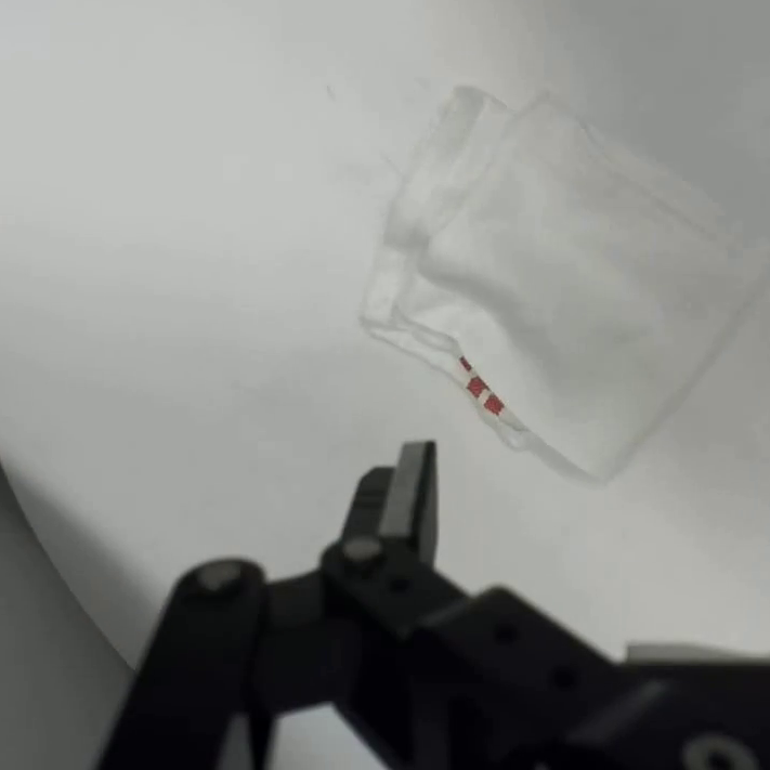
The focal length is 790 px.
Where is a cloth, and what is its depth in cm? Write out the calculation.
Position in the image: (599, 282)
Endpoints: (402, 181), (697, 380)
Size in pixels = √((697 - 402)² + (380 - 181)²) = 356 px
True size ≈ 18.8 cm
Distance = focal length × true size / size in pixels = 790 × 18.8 / 356 = 41.7 cm
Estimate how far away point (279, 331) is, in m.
0.450
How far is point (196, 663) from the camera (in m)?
0.092
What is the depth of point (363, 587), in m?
0.108
